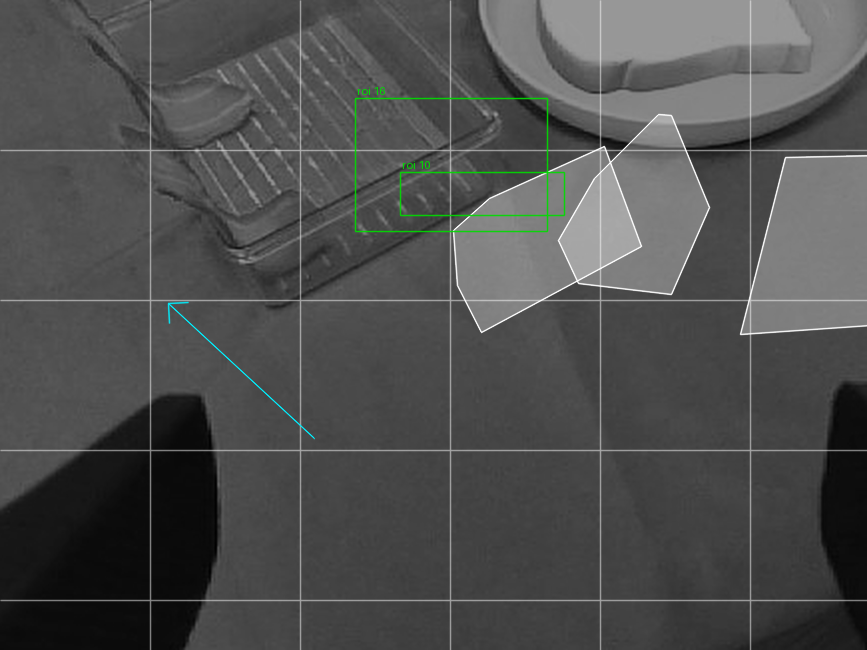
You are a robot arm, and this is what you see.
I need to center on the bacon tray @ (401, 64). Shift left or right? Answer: left
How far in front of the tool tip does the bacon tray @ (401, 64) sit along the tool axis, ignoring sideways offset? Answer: 41 cm
